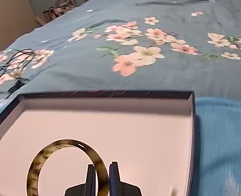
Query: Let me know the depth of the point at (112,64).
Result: About 519 mm
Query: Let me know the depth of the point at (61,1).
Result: About 2363 mm
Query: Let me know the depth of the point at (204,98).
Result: About 259 mm
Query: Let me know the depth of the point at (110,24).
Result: About 787 mm
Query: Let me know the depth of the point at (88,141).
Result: About 250 mm
